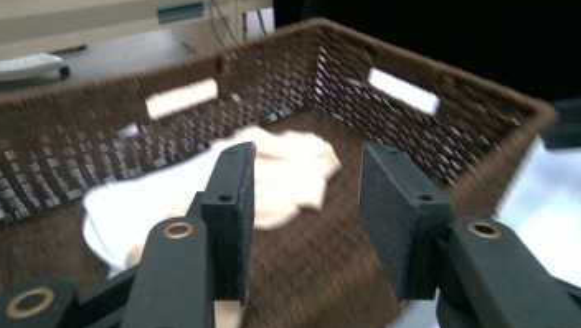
Prompt: Guess how far pixel 464,208 is from the lens.
a. 0.230 m
b. 0.128 m
c. 0.072 m
d. 0.040 m
Response: a.

Prompt: Identify the one closer to the camera: pixel 264,269 or pixel 182,251.
a. pixel 264,269
b. pixel 182,251
Response: b.

Prompt: is pixel 126,60 closer than 4 m to the camera
a. Yes
b. No
Response: a.

Prompt: Which has the lower depth value, pixel 190,45 or pixel 345,111?
a. pixel 190,45
b. pixel 345,111
Response: b.

Prompt: please estimate depth for pixel 60,208
a. 0.314 m
b. 0.442 m
Response: a.

